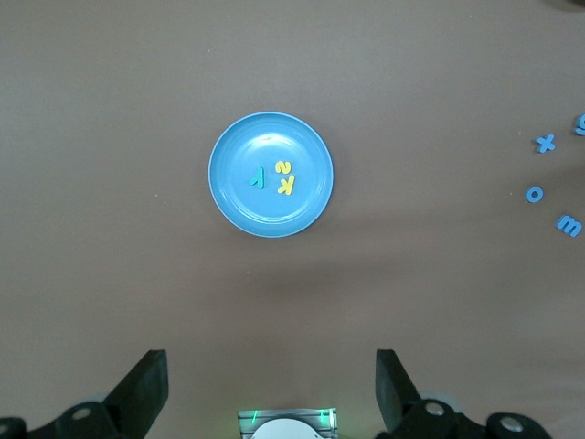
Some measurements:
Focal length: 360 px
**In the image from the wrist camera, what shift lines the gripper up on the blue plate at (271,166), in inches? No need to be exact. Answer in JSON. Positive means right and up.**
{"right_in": -1, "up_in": 5}

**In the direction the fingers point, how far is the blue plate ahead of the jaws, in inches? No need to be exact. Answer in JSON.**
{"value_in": 17}

